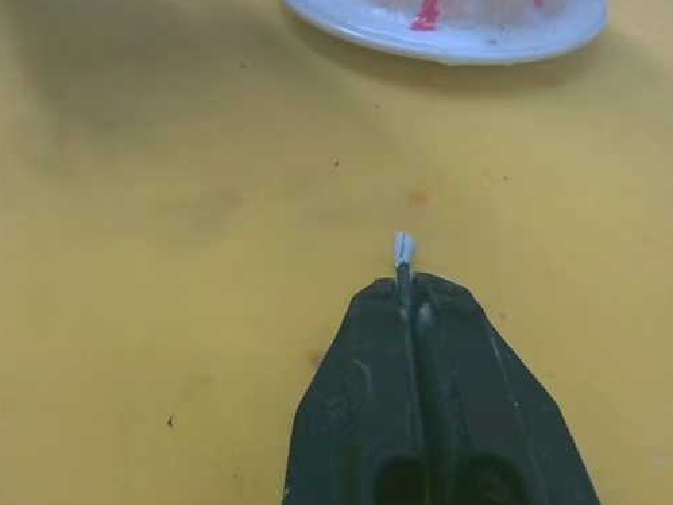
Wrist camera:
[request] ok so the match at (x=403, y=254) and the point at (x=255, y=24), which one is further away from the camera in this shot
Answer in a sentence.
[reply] Between the match at (x=403, y=254) and the point at (x=255, y=24), the one lying at greater depth is the point at (x=255, y=24).
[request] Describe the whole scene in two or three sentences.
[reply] A dark gripper reaches in from the bottom of the view over a yellow surface, with a small white-tipped stick at the end of its jaws. At the top, part of a white dish with something pale and red on it is visible. A few tiny dark specks are scattered on the surface.
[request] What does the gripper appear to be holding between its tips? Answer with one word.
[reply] Match
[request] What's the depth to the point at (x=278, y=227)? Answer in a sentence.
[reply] The camera sees the point at (x=278, y=227) at a depth of 0.121 metres.
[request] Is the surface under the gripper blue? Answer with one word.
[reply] No
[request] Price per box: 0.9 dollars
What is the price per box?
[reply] The price per box is 0.9 dollars.
